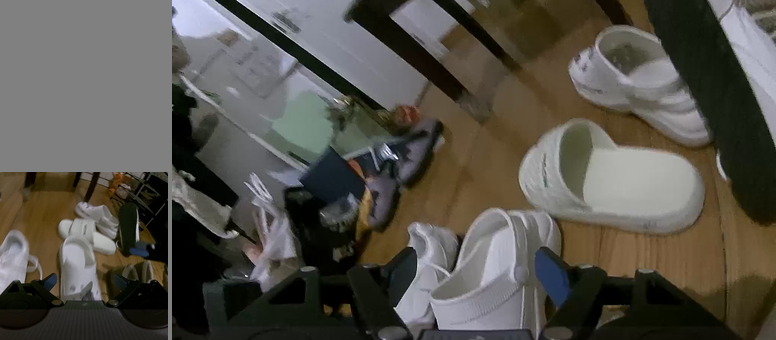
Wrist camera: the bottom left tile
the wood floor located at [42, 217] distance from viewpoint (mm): 411
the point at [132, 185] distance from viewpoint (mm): 990
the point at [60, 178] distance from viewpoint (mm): 848
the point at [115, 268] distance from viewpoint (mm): 401
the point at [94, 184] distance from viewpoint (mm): 503
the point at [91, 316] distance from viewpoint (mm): 50
